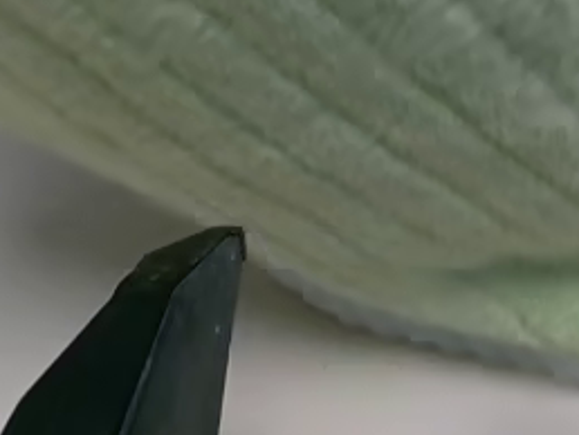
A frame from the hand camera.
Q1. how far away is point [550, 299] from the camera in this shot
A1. About 19.8 centimeters

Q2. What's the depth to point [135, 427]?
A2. About 8.4 centimeters

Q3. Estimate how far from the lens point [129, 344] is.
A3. About 9.4 centimeters

